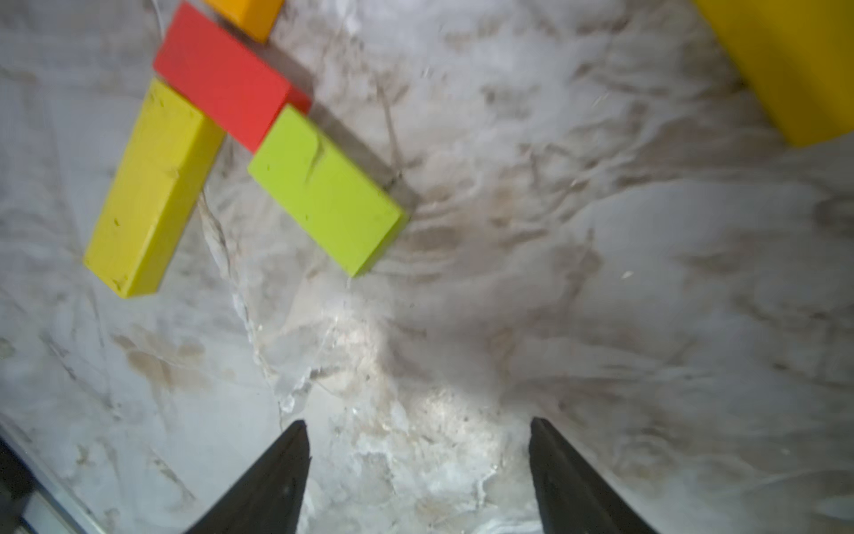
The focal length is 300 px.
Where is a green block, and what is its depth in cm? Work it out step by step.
Pixel: (326, 190)
Endpoints: (265, 137), (382, 247)
Apparent size = √((382 - 265)² + (247 - 137)²) = 161 px
Physical size ≈ 6.1 cm
Distance from the camera = focal length × physical size / apparent size = 300 × 6.1 / 161 = 11.4 cm
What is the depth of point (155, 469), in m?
0.160
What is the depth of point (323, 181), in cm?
11.3
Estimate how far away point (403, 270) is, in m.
0.125
